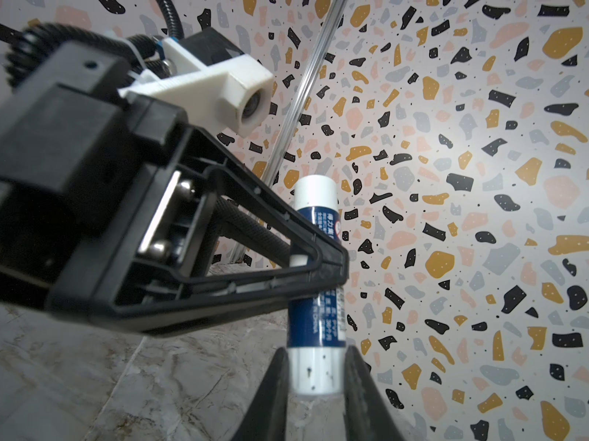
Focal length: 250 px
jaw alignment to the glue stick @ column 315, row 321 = right: 0.001 m / up: 0.011 m
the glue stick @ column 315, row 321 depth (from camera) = 0.096 m
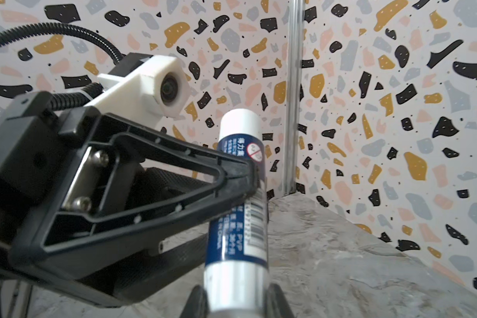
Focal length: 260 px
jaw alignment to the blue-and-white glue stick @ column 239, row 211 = right: 0.002 m / up: 0.020 m
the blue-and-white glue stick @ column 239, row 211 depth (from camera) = 0.104 m
